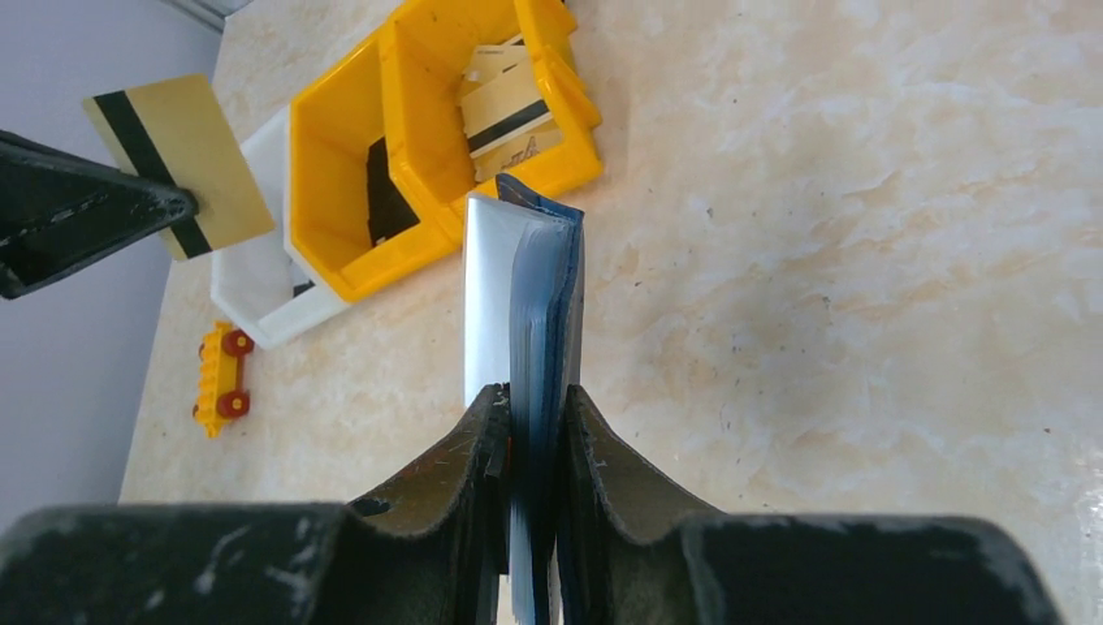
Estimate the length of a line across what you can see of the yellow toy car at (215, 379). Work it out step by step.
True span: about 4.2 cm
Opposite edges: (199, 378), (243, 382)
Span in pixels = sqrt((243 - 199)^2 + (382 - 378)^2) = 44 px
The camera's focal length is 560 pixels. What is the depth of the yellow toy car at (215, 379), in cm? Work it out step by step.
Distance from the camera = focal length * true span / span in pixels = 560 * 4.2 / 44 = 53.5 cm
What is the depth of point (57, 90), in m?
0.693
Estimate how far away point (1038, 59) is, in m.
0.256
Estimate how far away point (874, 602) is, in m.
0.031
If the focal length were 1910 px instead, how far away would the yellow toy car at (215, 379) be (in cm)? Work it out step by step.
Distance from the camera = focal length * true span / span in pixels = 1910 * 4.2 / 44 = 182.3 cm
